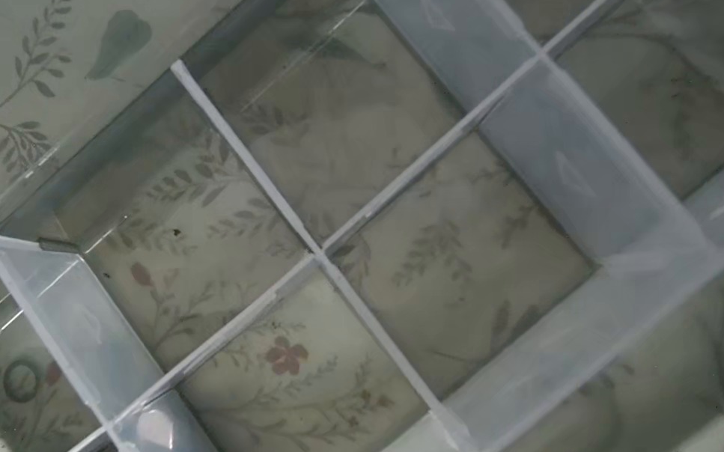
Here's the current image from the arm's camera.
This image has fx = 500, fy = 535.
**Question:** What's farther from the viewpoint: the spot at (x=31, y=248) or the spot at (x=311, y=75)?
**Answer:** The spot at (x=311, y=75)

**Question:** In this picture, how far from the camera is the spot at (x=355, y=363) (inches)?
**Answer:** 7.2 inches

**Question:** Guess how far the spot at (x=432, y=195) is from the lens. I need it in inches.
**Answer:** 7.6 inches

